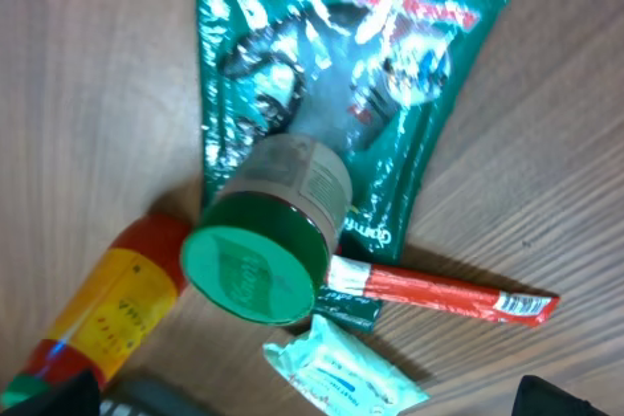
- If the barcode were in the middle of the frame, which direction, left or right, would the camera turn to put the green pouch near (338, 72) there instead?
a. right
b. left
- b
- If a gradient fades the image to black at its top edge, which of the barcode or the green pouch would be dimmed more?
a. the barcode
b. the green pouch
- b
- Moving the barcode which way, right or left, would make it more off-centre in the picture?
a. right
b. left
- a
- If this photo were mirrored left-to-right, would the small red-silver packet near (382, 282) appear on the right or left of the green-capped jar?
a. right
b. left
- b
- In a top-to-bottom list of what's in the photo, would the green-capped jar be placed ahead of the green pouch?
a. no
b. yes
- a
